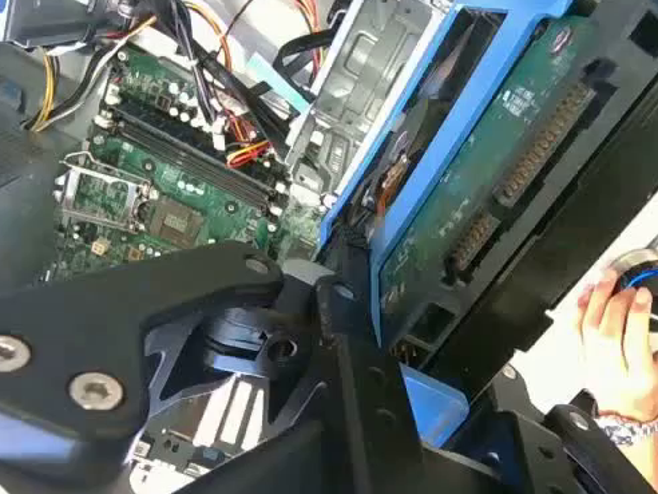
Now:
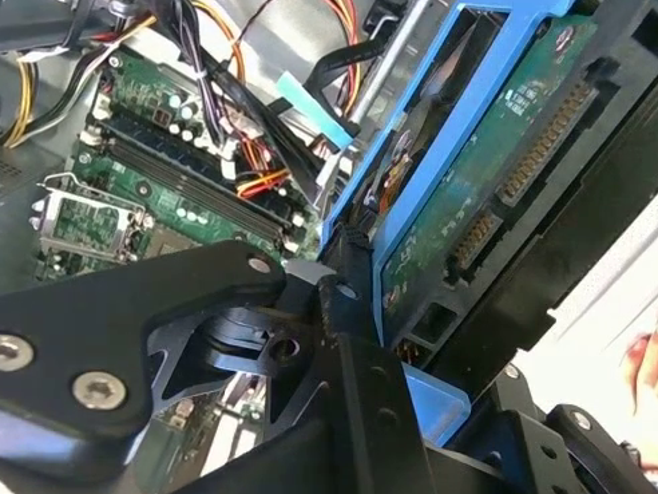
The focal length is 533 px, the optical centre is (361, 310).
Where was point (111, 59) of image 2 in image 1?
[119, 54]
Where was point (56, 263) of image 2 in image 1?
[75, 232]
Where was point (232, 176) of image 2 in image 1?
[222, 147]
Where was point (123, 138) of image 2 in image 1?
[131, 121]
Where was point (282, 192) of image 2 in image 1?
[267, 164]
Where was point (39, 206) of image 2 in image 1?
[61, 181]
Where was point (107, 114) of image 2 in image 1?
[117, 100]
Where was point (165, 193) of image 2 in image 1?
[167, 168]
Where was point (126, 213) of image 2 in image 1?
[134, 186]
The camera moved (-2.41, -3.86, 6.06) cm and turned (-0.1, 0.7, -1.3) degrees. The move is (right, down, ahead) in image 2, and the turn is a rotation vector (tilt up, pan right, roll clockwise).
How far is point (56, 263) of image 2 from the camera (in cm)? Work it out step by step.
Same point in image 1: (75, 232)
Lens distortion: small
Corrected for the turn = (75, 232) rotated by (0.1, -0.7, 1.3) degrees = (68, 224)
Shift in y = 224 − 263 = -39 px
Pixels from centre = 224 − 310 = -86 px
Depth = (focal length × move down − pixels from centre × move ahead) ÷ shift = (533 × (-3.86) − (-86) × 6.06) ÷ (-39) = (-2057.38 − (-521.16)) ÷ (-39) = -1536.22 ÷ (-39) = 39.4 cm
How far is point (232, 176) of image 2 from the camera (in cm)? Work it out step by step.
Same point in image 1: (222, 147)
Lens distortion: small
Corrected for the turn = (222, 147) rotated by (0.1, -0.7, 1.3) degrees = (219, 142)
Shift in y = 142 − 176 = -34 px
Pixels from centre = 142 − 310 = -168 px
Depth = (focal length × move down − pixels from centre × move ahead) ÷ shift = (533 × (-3.86) − (-168) × 6.06) ÷ (-34) = (-2057.38 − (-1018.08)) ÷ (-34) = -1039.3 ÷ (-34) = 30.6 cm
